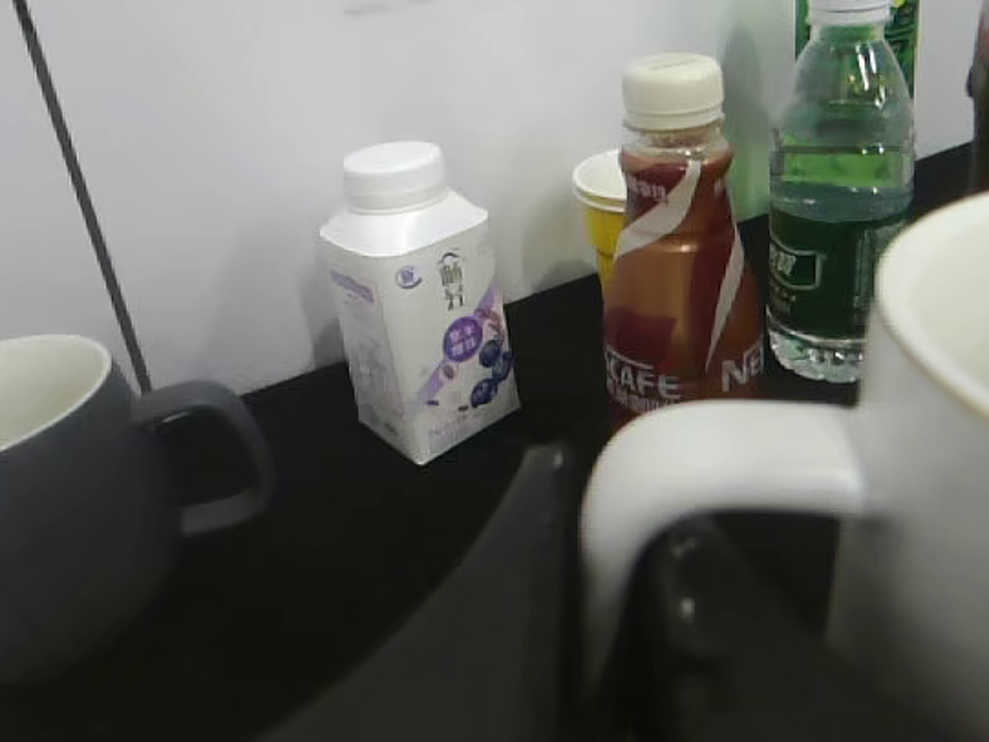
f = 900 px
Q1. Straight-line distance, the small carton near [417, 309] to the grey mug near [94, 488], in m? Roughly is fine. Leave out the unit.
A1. 0.12

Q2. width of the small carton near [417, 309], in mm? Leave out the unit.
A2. 66

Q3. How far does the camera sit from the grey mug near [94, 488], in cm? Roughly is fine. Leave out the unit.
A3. 27

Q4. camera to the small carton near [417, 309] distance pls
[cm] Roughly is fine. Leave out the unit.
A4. 34

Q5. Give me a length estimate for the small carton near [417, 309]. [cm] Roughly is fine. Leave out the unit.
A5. 12

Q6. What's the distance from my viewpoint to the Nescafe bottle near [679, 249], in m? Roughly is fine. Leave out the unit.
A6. 0.29

